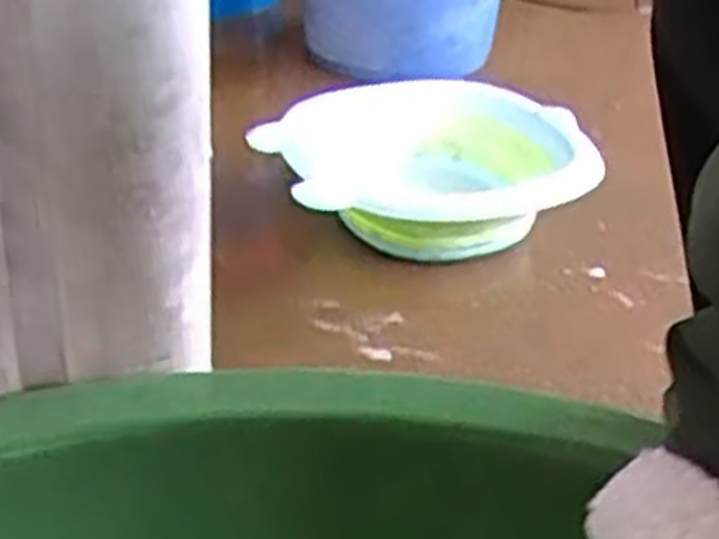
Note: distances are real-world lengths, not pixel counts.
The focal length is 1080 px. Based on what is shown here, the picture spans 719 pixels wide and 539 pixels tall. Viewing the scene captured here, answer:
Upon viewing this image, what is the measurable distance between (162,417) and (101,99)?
0.139 meters

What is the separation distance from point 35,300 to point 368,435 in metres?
0.155

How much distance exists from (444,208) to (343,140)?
18.7 cm

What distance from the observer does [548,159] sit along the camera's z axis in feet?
3.584

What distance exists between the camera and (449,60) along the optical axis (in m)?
1.340

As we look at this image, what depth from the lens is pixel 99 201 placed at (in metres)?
0.443

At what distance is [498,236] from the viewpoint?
95.7cm

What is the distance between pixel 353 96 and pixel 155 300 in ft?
1.987

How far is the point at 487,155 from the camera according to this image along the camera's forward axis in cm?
108.2

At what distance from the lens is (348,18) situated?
50.19 inches

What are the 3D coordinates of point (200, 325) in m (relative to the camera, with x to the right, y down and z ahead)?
(-0.075, 0.026, 0.509)

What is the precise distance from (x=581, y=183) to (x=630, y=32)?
1272 mm

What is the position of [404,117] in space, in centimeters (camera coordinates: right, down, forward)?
(4.5, -14.9, 105.9)

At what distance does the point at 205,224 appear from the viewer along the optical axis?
1.621 ft

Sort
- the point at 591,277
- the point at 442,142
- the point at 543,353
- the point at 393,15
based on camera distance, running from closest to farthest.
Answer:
1. the point at 543,353
2. the point at 591,277
3. the point at 442,142
4. the point at 393,15

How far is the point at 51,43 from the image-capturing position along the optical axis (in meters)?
0.410

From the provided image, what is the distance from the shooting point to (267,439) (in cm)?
47.0

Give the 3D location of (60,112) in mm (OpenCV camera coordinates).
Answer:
(-119, -62, 424)

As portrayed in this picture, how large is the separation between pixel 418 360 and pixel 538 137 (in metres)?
0.336

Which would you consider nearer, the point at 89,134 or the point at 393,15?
the point at 89,134

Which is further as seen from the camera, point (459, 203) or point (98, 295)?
point (459, 203)

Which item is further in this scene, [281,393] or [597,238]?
[597,238]

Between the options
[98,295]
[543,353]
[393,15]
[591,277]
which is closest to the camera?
[98,295]
